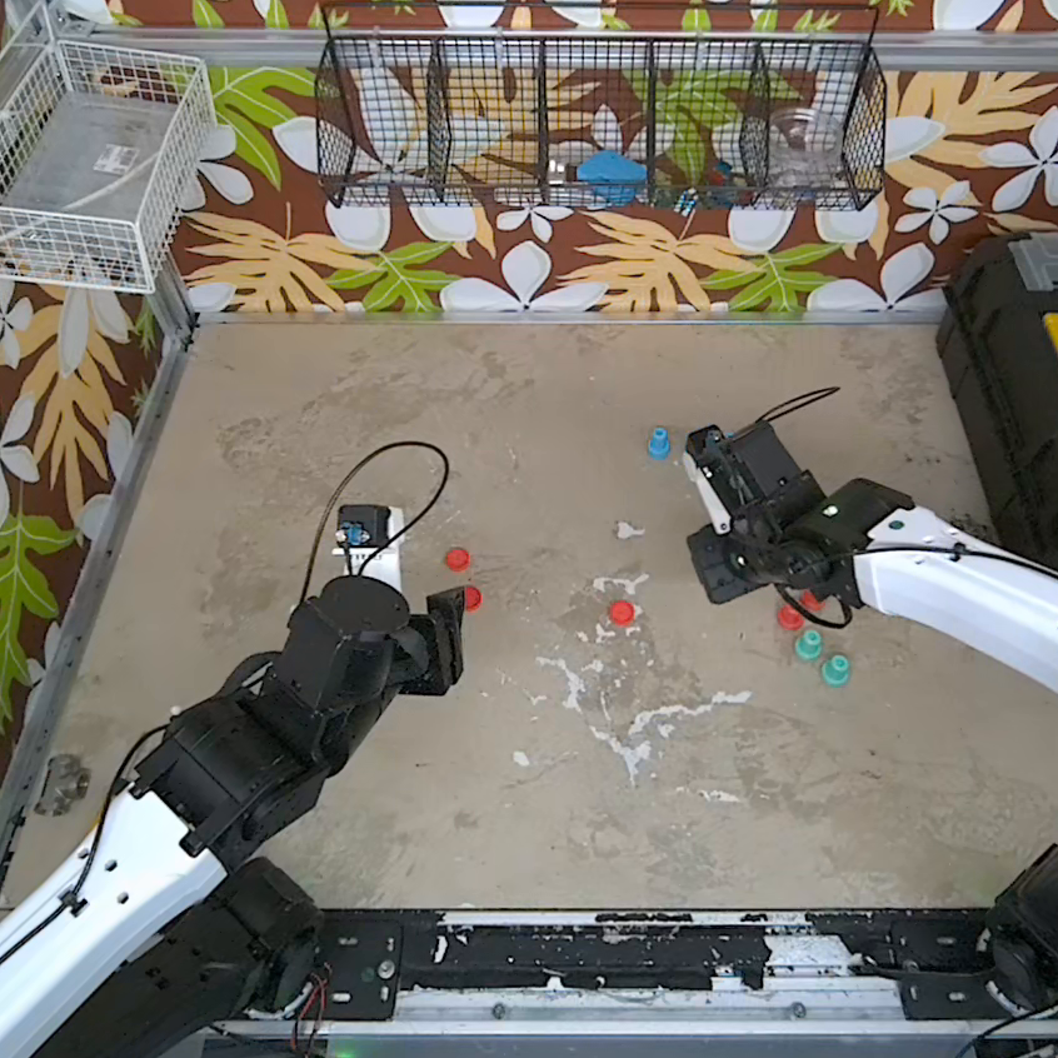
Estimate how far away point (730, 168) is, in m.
1.003
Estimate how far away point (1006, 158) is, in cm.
107.7
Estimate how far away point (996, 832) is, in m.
0.832
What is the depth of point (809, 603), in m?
0.770
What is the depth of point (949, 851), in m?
0.821
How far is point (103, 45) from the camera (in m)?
0.920
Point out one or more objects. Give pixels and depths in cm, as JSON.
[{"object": "white wire basket", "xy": [59, 160], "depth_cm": 87.5}, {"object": "black wire basket", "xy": [610, 108], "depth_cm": 102.1}, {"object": "black base rail", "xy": [934, 966], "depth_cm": 75.7}]
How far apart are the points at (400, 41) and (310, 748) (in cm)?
68.8
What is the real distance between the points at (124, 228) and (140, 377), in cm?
46.4
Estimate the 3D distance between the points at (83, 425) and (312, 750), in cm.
66.3
